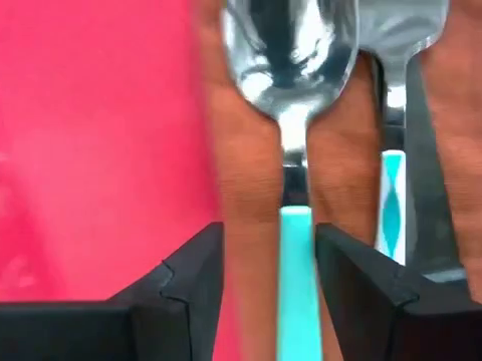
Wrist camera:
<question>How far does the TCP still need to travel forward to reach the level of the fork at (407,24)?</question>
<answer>0.012 metres.</answer>
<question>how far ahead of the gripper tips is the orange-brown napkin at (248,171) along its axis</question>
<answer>0.013 metres.</answer>
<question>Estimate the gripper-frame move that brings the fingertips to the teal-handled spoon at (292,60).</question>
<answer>Right 0.005 metres, up 0.057 metres, forward 0.012 metres.</answer>
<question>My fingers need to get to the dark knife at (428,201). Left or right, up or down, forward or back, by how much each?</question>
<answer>Right 0.051 metres, up 0.013 metres, forward 0.003 metres.</answer>
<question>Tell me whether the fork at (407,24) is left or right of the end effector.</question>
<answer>Right.</answer>
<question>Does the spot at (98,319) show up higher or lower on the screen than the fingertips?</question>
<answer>Lower.</answer>
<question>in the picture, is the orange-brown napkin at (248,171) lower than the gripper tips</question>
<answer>No.</answer>
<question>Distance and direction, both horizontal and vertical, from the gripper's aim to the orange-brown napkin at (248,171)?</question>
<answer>Left 0.009 metres, up 0.020 metres.</answer>
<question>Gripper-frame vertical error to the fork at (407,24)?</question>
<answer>Up 0.067 metres.</answer>
